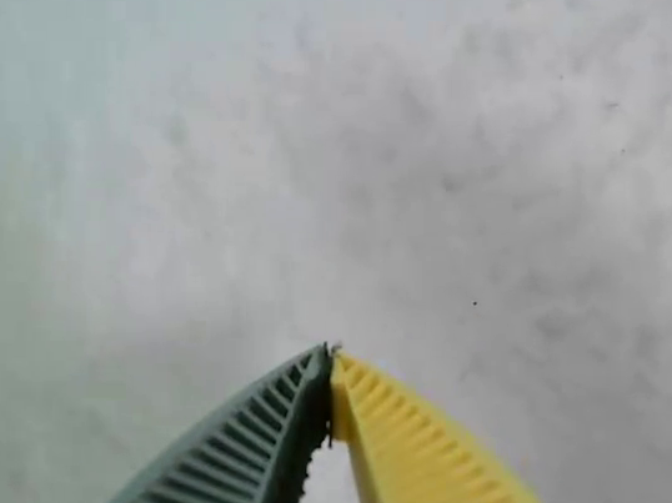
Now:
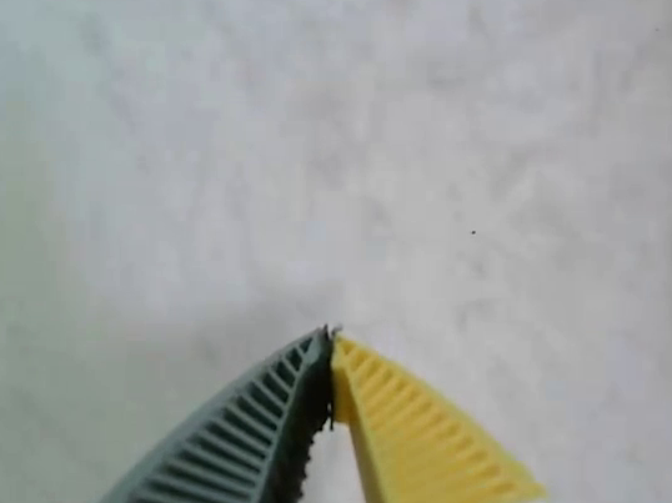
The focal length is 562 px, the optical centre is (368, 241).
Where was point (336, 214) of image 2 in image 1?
[365, 264]
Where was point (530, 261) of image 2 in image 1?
[523, 309]
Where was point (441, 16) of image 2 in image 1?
[454, 109]
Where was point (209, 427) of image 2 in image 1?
on the gripper
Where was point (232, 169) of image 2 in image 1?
[281, 225]
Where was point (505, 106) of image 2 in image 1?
[504, 182]
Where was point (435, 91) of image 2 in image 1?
[448, 168]
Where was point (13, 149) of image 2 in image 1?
[102, 202]
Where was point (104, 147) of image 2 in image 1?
[177, 204]
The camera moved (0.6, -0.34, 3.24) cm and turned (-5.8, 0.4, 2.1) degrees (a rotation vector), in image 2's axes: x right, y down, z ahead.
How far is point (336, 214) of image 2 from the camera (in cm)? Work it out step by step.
Match in image 1: (365, 264)
Lens distortion: small
Corrected for the turn = (365, 264) rotated by (5.8, -0.4, -2.1) degrees = (361, 207)
Disparity in x = 361 − 336 = 25 px
Pixels from centre = 361 − 368 = -7 px
Depth = (focal length × move right − pixels from centre × move ahead) ÷ disparity = (562 × 0.6 − (-7) × 3.24) ÷ 25 = (337.2 − (-22.68)) ÷ 25 = 359.88 ÷ 25 = 14.4 cm
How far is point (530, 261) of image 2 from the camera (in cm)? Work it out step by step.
Match in image 1: (523, 309)
Lens distortion: small
Corrected for the turn = (523, 309) rotated by (5.8, -0.4, -2.1) degrees = (519, 246)
Disparity in y = 246 − 261 = -15 px
Pixels from centre = 246 − 241 = 5 px
Depth = (focal length × move down − pixels from centre × move ahead) ÷ disparity = (562 × (-0.34) − 5 × 3.24) ÷ (-15) = (-191.08 − 16.2) ÷ (-15) = -207.28 ÷ (-15) = 13.8 cm
